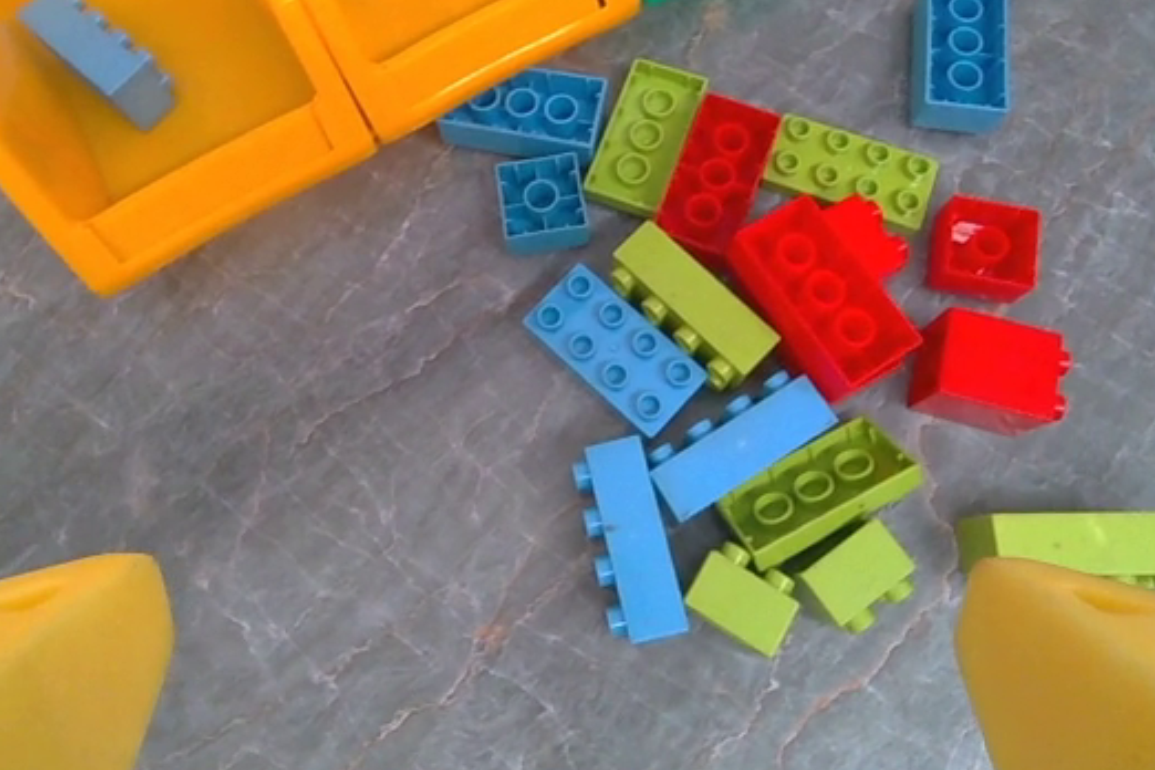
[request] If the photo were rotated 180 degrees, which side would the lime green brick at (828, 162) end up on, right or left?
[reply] Left.
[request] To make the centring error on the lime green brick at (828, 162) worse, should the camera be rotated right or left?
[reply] Left.
